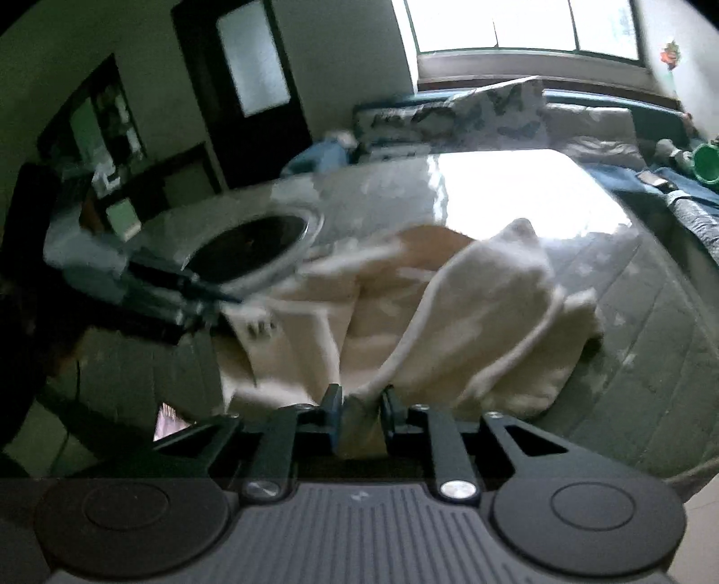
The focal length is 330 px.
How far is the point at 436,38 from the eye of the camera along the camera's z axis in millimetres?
1887

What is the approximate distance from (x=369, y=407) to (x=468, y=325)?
7.3 centimetres

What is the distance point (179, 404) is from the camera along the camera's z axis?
0.839ft

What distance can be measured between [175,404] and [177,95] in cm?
271.2

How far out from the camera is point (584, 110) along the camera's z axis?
127.5 centimetres

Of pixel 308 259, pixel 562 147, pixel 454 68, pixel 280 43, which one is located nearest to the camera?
pixel 308 259

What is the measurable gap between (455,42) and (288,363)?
9.176 ft

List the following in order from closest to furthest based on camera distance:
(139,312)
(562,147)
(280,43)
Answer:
(139,312) < (562,147) < (280,43)

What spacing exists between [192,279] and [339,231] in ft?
0.84

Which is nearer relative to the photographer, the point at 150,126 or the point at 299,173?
the point at 299,173

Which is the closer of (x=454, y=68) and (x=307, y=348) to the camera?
(x=307, y=348)

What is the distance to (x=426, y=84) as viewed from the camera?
1.82 meters

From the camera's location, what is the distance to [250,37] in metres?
1.85

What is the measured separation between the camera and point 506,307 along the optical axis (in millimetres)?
184

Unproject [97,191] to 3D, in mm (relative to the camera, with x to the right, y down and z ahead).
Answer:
(-3336, -1517, 3036)

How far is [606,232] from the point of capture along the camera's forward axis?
12.20 inches

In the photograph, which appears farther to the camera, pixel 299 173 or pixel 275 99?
pixel 275 99

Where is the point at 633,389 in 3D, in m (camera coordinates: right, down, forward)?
(0.187, 0.054, 0.166)

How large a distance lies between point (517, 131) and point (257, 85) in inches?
80.80

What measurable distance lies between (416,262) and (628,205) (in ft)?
4.66

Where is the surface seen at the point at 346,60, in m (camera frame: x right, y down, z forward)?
(-0.084, -1.554, 1.636)

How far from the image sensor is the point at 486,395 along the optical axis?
0.545 feet

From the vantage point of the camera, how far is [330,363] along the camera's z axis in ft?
0.62
